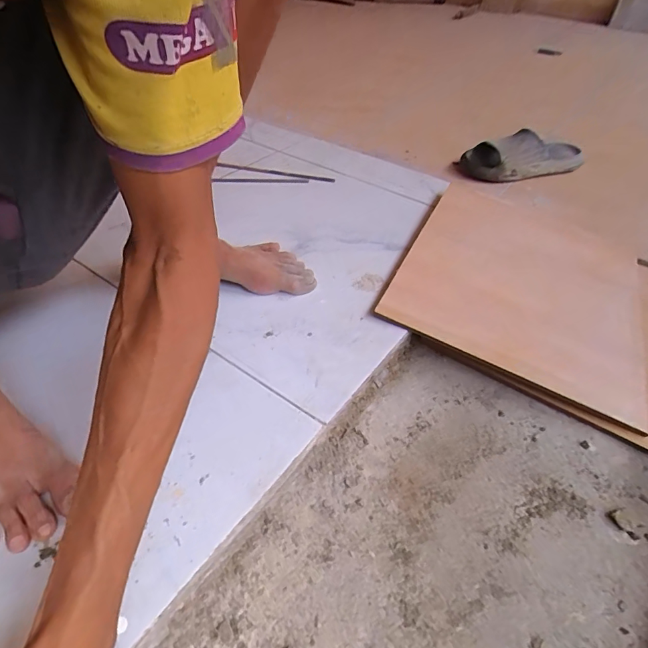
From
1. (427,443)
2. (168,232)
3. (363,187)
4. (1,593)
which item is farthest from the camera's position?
(363,187)

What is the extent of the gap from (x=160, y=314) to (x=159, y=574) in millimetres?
215

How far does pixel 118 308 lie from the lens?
32.1cm

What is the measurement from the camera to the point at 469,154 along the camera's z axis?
96.4cm

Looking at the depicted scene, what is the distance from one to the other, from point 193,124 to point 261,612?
15.68 inches

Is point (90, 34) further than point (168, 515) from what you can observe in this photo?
No

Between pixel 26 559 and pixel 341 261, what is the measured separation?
0.508 meters

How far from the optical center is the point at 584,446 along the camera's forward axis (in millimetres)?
503

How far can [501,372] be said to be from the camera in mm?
546

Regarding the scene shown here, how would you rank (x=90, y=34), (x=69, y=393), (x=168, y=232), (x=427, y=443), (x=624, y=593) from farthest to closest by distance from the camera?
(x=69, y=393)
(x=427, y=443)
(x=624, y=593)
(x=168, y=232)
(x=90, y=34)

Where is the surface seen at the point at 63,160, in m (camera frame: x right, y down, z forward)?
(-0.204, -0.128, 0.337)

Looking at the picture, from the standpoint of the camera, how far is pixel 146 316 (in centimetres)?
30.4

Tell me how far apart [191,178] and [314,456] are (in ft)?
1.072

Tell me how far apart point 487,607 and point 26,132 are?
538mm

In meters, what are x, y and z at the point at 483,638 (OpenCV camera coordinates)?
(0.137, 0.270, 0.369)

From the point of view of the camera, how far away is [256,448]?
1.438 feet

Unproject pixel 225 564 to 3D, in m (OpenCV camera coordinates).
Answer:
(-0.092, 0.226, 0.404)

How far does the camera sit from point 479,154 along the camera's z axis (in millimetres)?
977

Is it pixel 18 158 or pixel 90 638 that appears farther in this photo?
pixel 18 158

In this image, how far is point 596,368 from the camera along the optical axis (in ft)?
1.837

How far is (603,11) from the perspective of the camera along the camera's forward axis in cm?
210.0

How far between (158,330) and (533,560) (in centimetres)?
40.3
